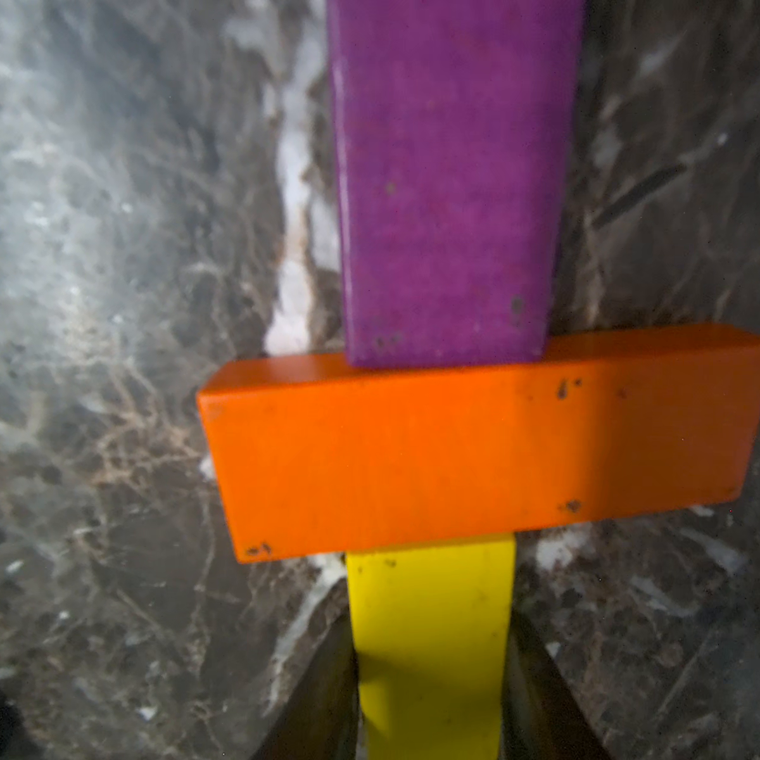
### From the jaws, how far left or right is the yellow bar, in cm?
Should be 0.1 cm right.

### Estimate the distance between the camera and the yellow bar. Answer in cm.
It's roughly 8.1 cm from the lens.

